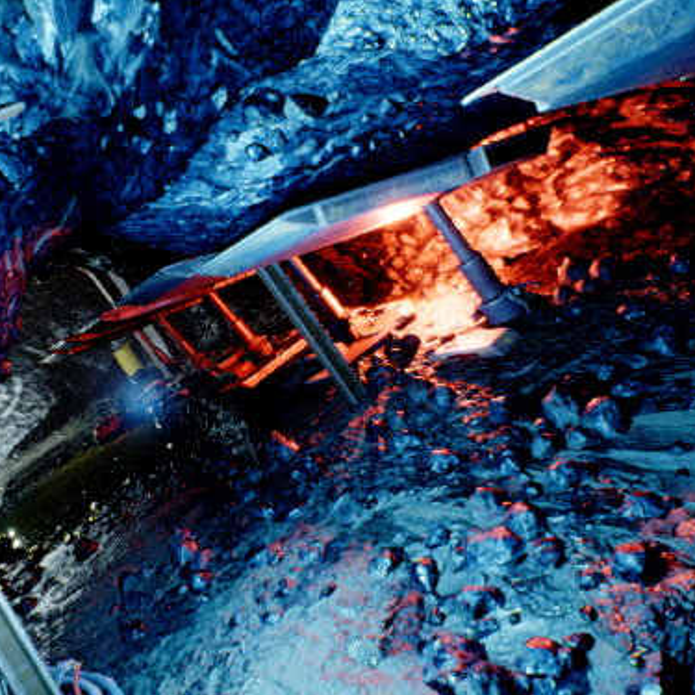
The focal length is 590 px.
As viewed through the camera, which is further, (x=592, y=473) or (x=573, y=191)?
(x=573, y=191)

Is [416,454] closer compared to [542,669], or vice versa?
[542,669]

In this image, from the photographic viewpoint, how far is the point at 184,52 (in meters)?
3.12

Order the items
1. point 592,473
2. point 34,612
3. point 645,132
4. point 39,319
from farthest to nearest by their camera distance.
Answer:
1. point 39,319
2. point 645,132
3. point 34,612
4. point 592,473

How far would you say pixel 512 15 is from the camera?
93.6 inches

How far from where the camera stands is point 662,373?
14.2 ft

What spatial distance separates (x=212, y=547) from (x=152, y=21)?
4.12 meters

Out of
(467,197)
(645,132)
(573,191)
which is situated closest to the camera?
(645,132)

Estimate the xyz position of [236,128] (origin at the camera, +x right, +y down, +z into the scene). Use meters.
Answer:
(-0.64, -1.23, 3.30)

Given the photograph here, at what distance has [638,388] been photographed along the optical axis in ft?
13.9

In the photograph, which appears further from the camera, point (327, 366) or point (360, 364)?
point (360, 364)

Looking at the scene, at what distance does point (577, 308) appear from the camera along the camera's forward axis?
5.52 m

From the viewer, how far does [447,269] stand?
906cm

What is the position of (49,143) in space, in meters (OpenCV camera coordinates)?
(-2.27, -1.55, 4.22)

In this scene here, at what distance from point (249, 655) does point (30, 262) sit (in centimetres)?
364

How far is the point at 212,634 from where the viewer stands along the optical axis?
12.9 feet

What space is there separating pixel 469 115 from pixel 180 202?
1.92m

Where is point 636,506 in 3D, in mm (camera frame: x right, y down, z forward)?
(1443, 818, 3291)

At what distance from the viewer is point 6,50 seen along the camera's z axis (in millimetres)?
3116

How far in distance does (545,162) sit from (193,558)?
600cm

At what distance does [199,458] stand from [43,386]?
1272 centimetres

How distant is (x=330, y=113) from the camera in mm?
3355

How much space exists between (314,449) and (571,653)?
3.46 meters
